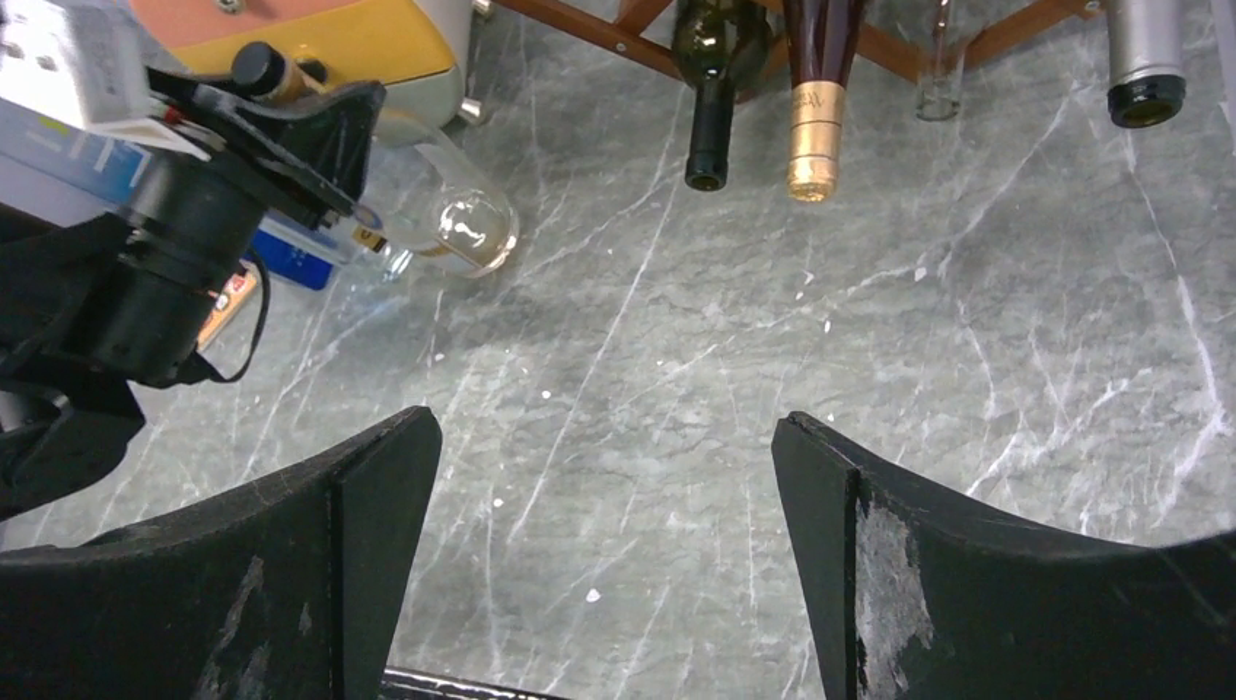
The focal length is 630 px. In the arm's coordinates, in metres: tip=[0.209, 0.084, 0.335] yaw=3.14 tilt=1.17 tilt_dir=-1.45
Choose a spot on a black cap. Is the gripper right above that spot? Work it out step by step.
Black cap: at (1147, 98)
Spot straight below the gripper: (757, 496)
Offset right in the image ≈ 0.209 m
Offset up in the image ≈ 0.170 m
Image right, in the arm's axes = (cos(yaw), sin(yaw)) = (cos(3.14), sin(3.14)) = (-1.000, 0.002)
Image up, in the arm's axes = (-sin(yaw), cos(yaw)) = (-0.002, -1.000)
Move = offset right × image right + offset up × image up = 0.209 × (-1.000, 0.002) + 0.170 × (-0.002, -1.000) = (-0.209, -0.170) m
Target = tip + move = (0.209, 0.084) + (-0.209, -0.170) = (0.000, -0.086) m
Distance to move = √((-0.209)² + (-0.170)²) = 0.269 m
Lined up (within 0.02 m)? 0.269 ≥ 0.02, so no
